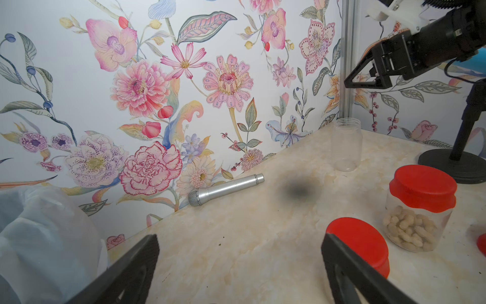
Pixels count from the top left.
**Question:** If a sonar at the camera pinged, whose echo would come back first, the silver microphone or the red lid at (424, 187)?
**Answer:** The red lid

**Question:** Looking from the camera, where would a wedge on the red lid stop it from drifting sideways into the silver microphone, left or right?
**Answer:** Left

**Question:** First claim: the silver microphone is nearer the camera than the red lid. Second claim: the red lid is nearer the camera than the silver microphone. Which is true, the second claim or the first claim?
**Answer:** The second claim

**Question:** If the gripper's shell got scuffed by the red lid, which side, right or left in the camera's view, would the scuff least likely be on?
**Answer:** Left

